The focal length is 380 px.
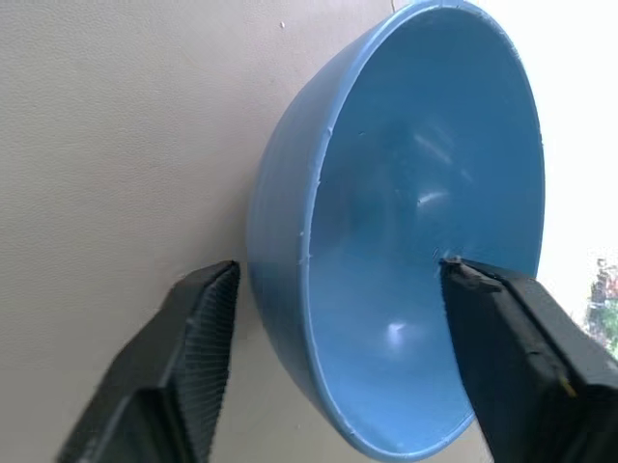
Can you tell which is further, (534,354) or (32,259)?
(32,259)

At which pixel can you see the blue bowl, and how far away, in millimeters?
(415, 241), 170 millimeters

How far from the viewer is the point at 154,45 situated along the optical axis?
113 mm

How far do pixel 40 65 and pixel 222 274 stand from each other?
0.234ft

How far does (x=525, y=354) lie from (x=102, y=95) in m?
0.117

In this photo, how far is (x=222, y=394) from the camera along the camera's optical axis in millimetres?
82

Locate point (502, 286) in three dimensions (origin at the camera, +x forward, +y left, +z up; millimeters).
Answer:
(75, -39, -11)

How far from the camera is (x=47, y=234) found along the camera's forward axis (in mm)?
99

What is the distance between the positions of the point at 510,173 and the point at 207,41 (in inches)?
4.92

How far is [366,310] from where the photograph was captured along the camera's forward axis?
158 millimetres

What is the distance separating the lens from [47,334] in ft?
0.331

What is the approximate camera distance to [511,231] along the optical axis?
0.158 m

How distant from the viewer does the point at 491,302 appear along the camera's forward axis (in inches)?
2.84

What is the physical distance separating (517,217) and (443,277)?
81mm

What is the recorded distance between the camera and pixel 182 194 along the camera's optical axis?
0.122 m

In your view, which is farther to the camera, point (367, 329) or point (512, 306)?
point (367, 329)

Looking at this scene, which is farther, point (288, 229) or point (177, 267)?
point (177, 267)

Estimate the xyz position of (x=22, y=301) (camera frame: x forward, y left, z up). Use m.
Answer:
(0.097, 0.072, -0.018)
